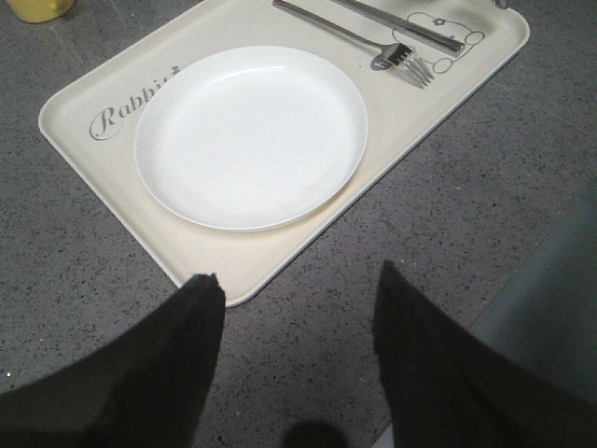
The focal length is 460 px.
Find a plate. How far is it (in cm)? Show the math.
Position in the image: (252, 137)
Opposite edges: (134, 150), (368, 127)
Span in pixels = √((368 - 134)² + (150 - 127)²) = 235 px
Actual span ≈ 18.3 cm
Distance = focal length · actual span / span in pixels = 460 · 18.3 / 235 = 35.8 cm
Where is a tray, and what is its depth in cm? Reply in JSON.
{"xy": [90, 119], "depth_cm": 40.7}
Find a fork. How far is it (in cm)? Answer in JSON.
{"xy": [396, 55], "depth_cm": 41.1}
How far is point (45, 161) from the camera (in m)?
0.39
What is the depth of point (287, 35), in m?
0.44
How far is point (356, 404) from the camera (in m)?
0.27
